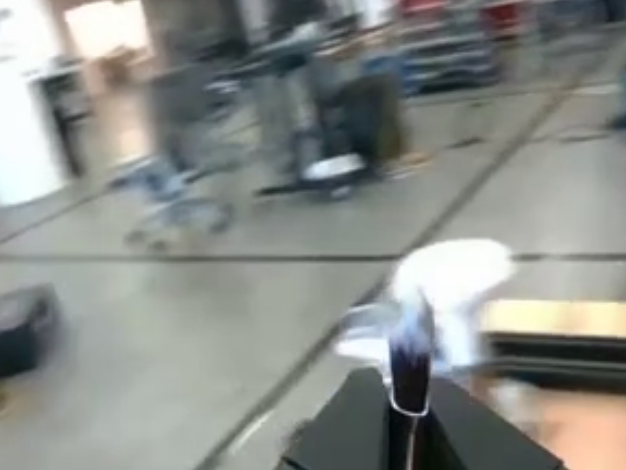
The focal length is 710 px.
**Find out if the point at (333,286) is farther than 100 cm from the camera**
yes

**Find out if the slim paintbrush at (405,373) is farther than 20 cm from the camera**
no

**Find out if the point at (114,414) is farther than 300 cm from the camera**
no

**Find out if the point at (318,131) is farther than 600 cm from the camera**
no

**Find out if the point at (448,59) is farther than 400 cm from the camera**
yes

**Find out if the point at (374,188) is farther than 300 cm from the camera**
yes

